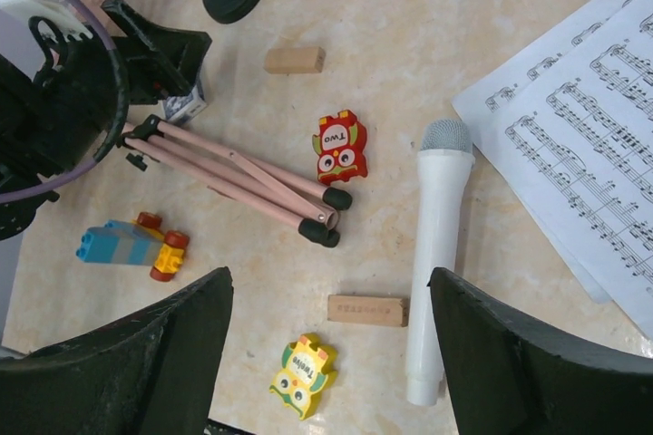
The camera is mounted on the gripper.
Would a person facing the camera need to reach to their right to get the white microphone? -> no
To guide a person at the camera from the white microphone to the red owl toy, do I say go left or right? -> left
